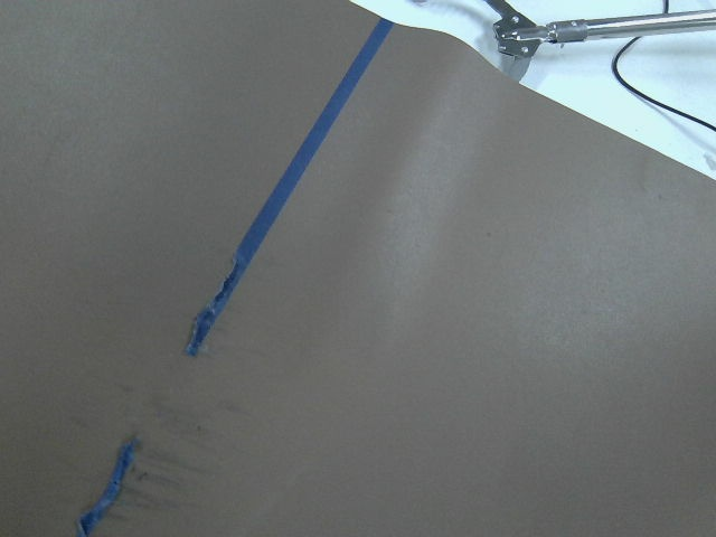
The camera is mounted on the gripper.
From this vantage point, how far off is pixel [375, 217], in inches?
12.2 inches or so.
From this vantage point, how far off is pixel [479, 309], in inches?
11.8 inches or so.
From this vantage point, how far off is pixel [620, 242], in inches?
12.9 inches or so.
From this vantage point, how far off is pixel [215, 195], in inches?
11.8 inches or so.
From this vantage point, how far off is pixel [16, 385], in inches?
10.0 inches or so.
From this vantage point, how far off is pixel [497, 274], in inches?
12.1 inches or so.
